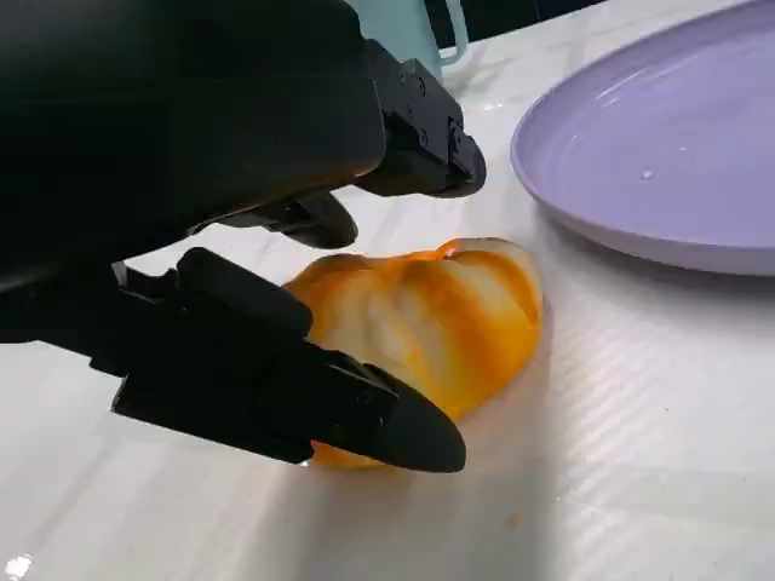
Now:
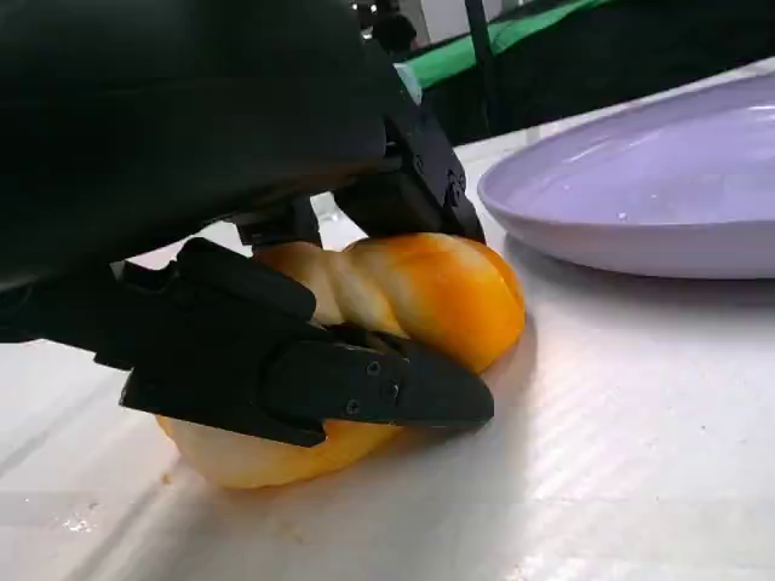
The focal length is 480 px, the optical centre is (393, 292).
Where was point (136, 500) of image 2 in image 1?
hidden
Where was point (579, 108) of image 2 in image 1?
out of view
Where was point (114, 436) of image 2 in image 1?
hidden
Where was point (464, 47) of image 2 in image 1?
out of view
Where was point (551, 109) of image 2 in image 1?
out of view
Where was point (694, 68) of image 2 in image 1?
out of view
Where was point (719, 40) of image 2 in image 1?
out of view
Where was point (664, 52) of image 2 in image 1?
out of view
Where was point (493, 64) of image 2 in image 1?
out of view
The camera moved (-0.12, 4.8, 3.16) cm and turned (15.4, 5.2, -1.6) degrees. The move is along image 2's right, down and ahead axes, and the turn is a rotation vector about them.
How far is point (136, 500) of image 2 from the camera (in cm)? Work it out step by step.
In image 1: hidden, so can't triangulate
Estimated depth ≈ 13.6 cm
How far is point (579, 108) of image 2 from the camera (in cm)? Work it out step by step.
In image 1: out of view, so can't triangulate
Estimated depth ≈ 78.1 cm
